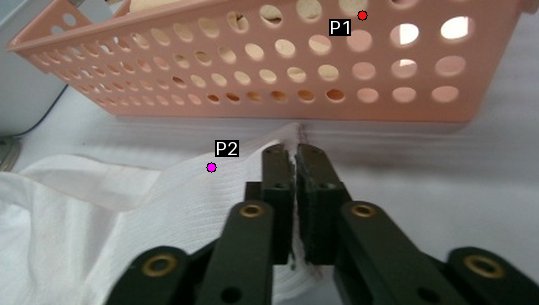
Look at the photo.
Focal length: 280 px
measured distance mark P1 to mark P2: 111mm
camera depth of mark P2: 163mm
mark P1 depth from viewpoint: 91mm
